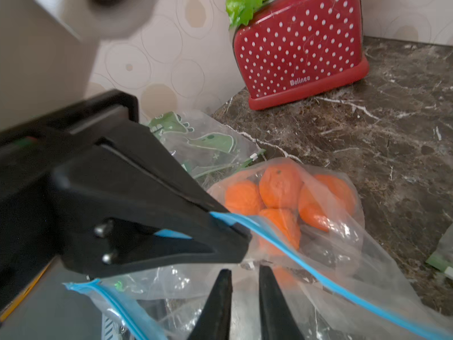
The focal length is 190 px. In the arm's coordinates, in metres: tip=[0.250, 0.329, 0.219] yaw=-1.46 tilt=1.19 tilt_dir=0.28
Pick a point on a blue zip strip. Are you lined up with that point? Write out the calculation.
Blue zip strip: pixel (241, 220)
Spot straight below the gripper: (246, 277)
Gap right in the image ≈ 0.005 m, after correcting for the viewing angle (in raw pixels, the point is left of the landing spot)
Gap up in the image ≈ 0.020 m
Image right, in the arm's axes = (cos(yaw), sin(yaw)) = (cos(-1.46), sin(-1.46)) = (0.111, -0.994)
Image up, in the arm's axes = (-sin(yaw), cos(yaw)) = (0.994, 0.111)
Move = gap right × image right + gap up × image up = 0.005 × (0.111, -0.994) + 0.020 × (0.994, 0.111) = (0.020, -0.003) m
Target = tip + move = (0.250, 0.329) + (0.020, -0.003) = (0.270, 0.326) m
Length of the move = √(0.020² + (-0.003)²) = 0.02022 m
Lined up (within 0.02 m)? 0.02022 ≥ 0.02, so no
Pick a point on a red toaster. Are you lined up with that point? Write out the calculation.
Red toaster: pixel (299, 54)
Spot straight below the gripper: (246, 277)
Gap right in the image ≈ 0.078 m
Gap up in the image ≈ 0.390 m
Image right, in the arm's axes = (cos(yaw), sin(yaw)) = (cos(-1.46), sin(-1.46)) = (0.111, -0.994)
Image up, in the arm's axes = (-sin(yaw), cos(yaw)) = (0.994, 0.111)
Move = gap right × image right + gap up × image up = 0.078 × (0.111, -0.994) + 0.390 × (0.994, 0.111) = (0.396, -0.034) m
Target = tip + move = (0.250, 0.329) + (0.396, -0.034) = (0.646, 0.295) m
Length of the move = √(0.396² + (-0.034)²) = 0.397 m
Lined up (within 0.02 m)? 0.397 ≥ 0.02, so no
